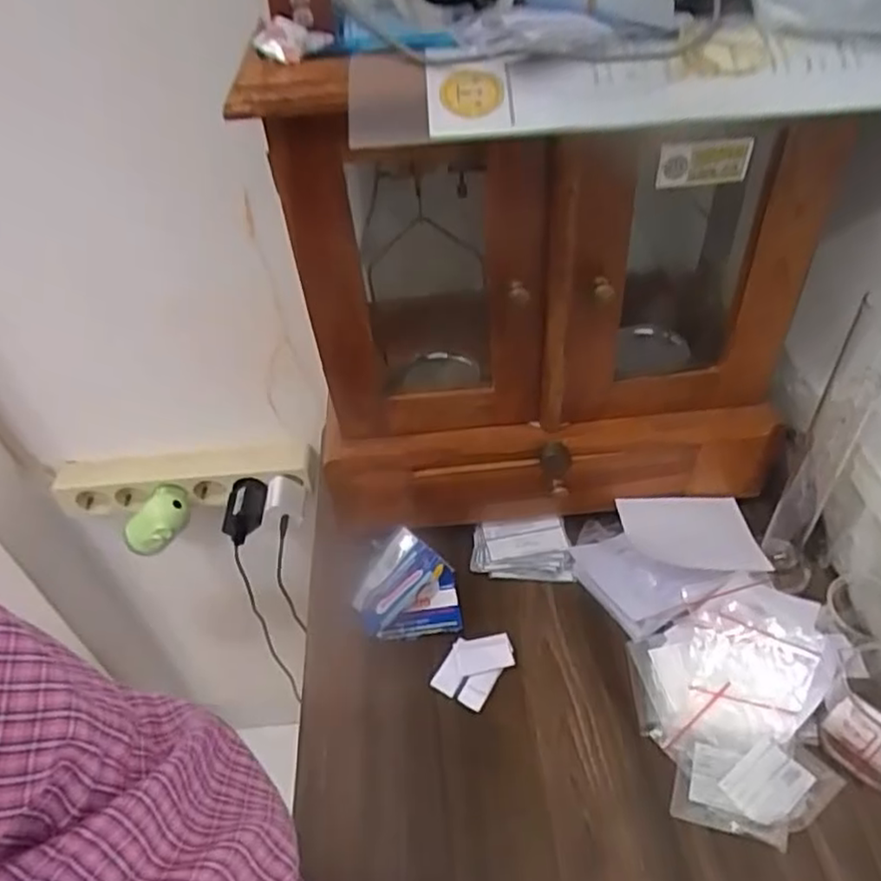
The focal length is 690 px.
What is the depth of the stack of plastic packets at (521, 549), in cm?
61.0
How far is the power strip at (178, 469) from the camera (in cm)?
81.0
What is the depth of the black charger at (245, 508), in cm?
77.5
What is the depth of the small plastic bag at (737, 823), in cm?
45.8
